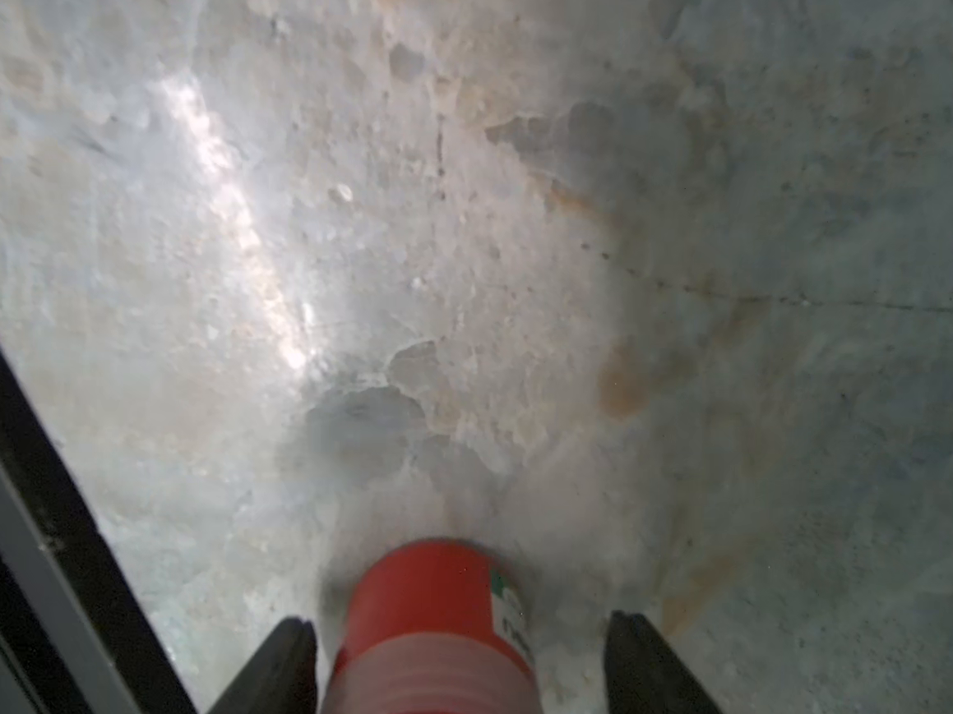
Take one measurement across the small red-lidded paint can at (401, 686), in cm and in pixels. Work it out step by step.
Real span ~ 3.1 cm
Opposite edges: (328, 686), (536, 686)
Span in pixels = 536 - 328 = 208 px
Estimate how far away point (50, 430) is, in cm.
9.7
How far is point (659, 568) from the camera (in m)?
0.103
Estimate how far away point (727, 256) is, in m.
0.089
